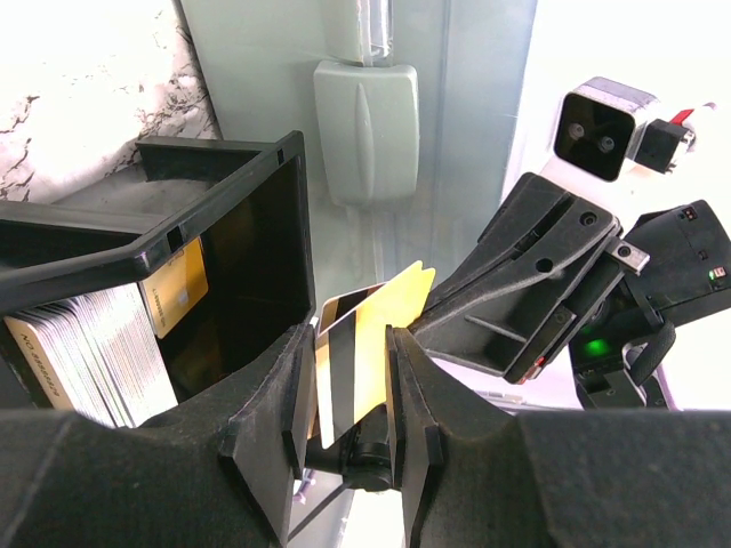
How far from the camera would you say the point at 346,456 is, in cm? 49.3 cm
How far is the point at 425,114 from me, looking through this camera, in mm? 272 mm
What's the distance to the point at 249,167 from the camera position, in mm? 189 mm
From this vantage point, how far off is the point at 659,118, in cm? 21.9 cm
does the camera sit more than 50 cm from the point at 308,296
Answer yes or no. no
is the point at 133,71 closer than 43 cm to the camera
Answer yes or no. yes
